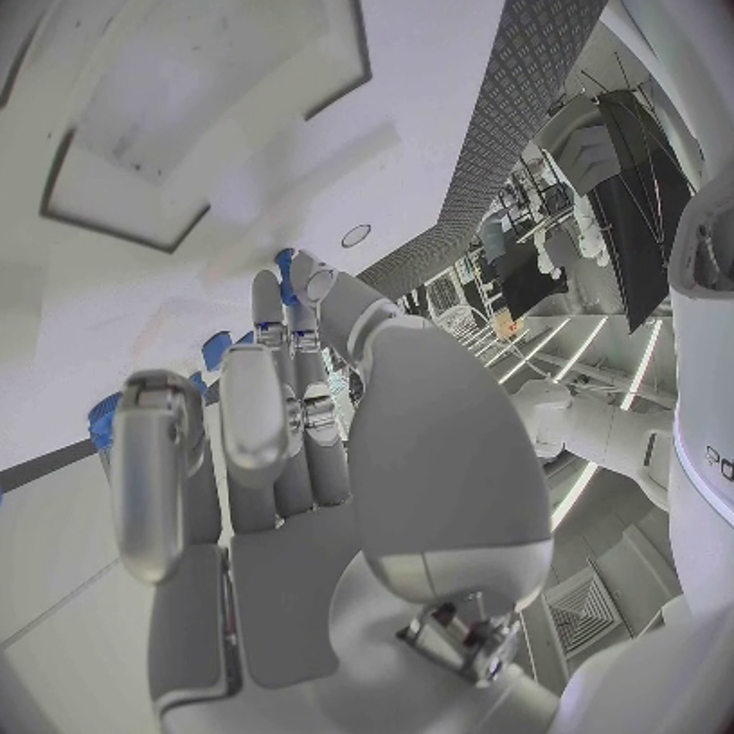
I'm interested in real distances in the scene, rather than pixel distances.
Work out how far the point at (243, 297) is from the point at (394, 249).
15.4 cm
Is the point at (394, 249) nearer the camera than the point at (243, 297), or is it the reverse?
The point at (243, 297)
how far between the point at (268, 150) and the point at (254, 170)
0.8 cm
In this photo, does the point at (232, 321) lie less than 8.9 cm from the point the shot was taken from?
No
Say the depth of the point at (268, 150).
6.0 cm
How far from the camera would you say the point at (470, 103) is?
8.6 cm
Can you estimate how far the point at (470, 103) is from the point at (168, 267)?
15.1 cm
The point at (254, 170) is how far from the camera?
6.4 cm
